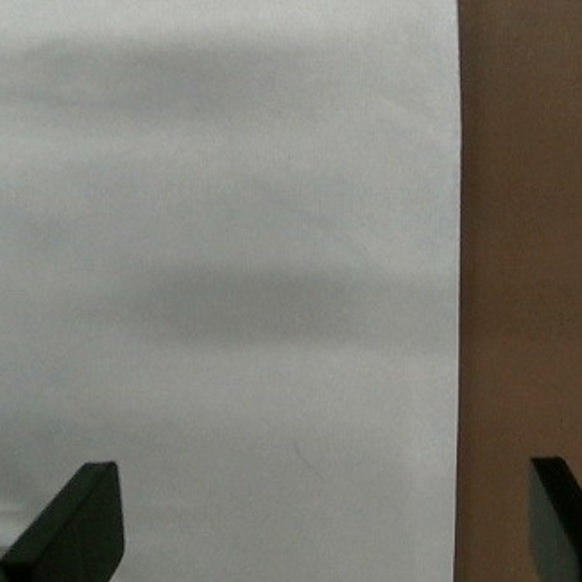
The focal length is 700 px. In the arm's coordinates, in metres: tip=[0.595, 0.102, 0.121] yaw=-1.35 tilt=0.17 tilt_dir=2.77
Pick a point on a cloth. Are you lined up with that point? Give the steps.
Cloth: pixel (128, 129)
Going straight down, the gripper lands at: (371, 287)
Offset right in the picture ≈ -0.096 m
Offset up in the picture ≈ 0.066 m
Picture right, in the arm's axes = (cos(yaw), sin(yaw)) = (cos(-1.35), sin(-1.35)) = (0.219, -0.976)
Picture up, in the arm's axes = (-sin(yaw), cos(yaw)) = (0.976, 0.219)
Move = offset right × picture right + offset up × picture up = -0.096 × (0.219, -0.976) + 0.066 × (0.976, 0.219) = (0.043, 0.108) m
Goal = tip + move = (0.595, 0.102) + (0.043, 0.108) = (0.638, 0.210) m
Distance to move = √(0.043² + 0.108²) = 0.116 m
Lined up (within 0.02 m)? 0.116 ≥ 0.02, so no
